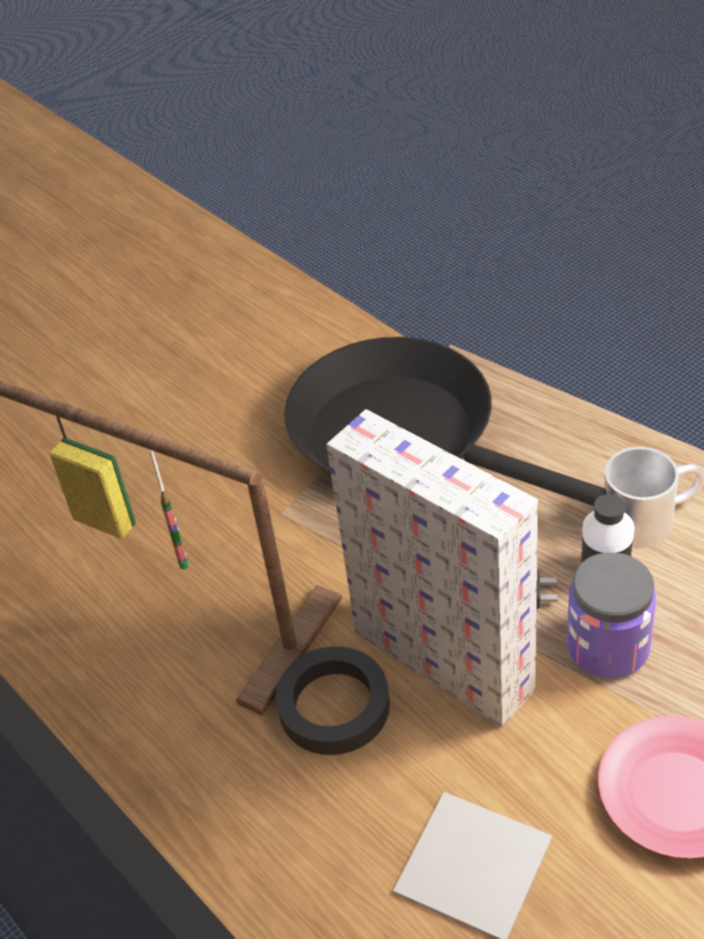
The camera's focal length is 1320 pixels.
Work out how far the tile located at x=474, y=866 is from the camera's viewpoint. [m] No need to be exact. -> 1.2 metres.
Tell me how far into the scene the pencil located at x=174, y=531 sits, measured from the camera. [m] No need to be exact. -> 1.3 metres.
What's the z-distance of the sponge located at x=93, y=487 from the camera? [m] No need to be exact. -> 1.3 metres.
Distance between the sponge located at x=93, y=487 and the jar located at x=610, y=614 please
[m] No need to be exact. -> 0.5 metres.
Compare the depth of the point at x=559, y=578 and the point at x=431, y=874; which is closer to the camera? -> The point at x=431, y=874.
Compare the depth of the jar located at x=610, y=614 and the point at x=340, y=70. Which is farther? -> The point at x=340, y=70.
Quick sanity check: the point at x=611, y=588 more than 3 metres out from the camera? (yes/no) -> No.
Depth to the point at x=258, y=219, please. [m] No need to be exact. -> 3.0 metres.
